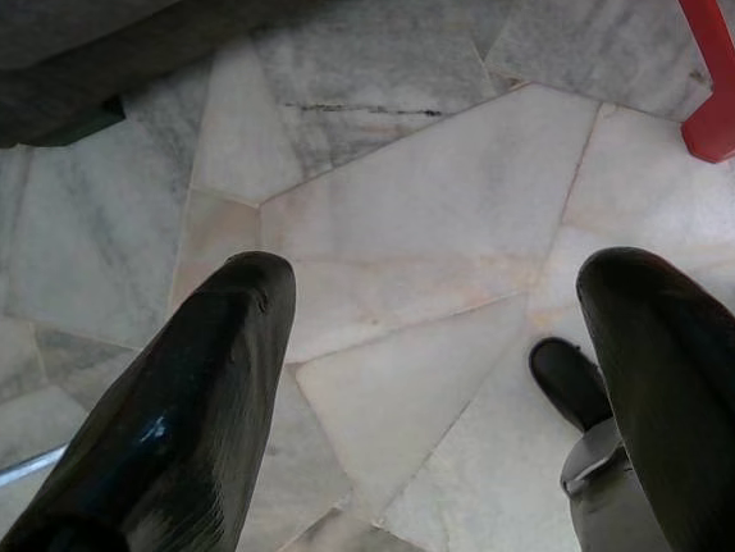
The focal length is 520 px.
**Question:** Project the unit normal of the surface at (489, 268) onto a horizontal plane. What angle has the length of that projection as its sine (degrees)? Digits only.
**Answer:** 0

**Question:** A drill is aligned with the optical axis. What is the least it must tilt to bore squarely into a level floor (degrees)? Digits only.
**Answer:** 15

